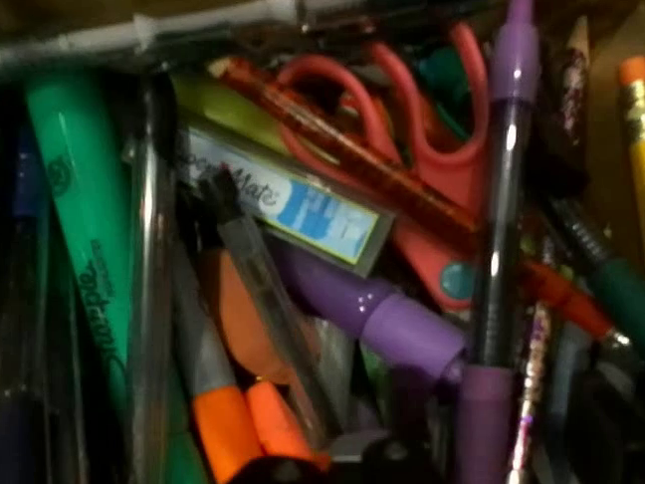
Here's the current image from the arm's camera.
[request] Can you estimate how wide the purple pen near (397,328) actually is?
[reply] 0.015 meters
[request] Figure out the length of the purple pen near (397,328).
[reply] 0.056 meters
